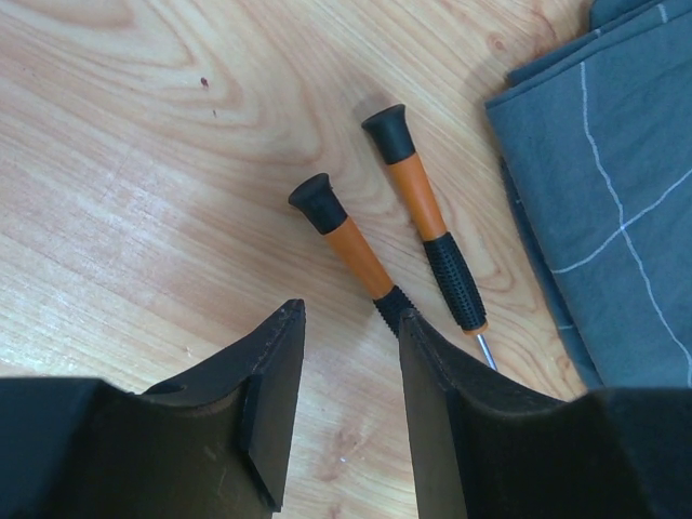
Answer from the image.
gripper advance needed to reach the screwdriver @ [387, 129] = 1.6 inches
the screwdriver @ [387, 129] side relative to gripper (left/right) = right
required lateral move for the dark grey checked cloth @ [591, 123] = right
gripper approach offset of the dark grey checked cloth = 2.2 inches
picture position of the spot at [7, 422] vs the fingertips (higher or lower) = lower
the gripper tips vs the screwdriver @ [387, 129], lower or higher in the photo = lower
